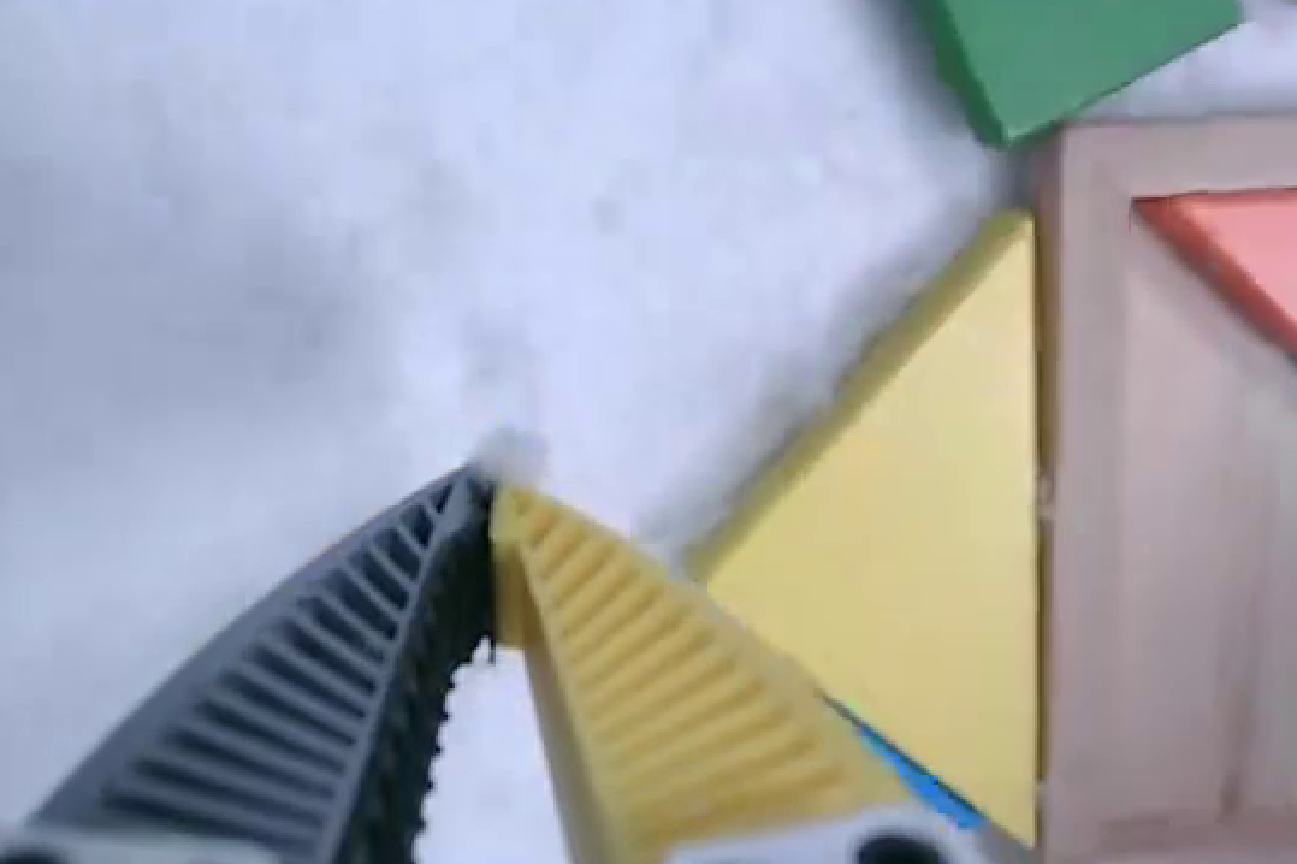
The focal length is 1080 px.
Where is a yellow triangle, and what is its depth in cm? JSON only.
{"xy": [877, 559], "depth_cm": 15.1}
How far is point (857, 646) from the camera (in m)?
0.15
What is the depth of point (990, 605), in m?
0.15
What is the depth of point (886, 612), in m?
0.15
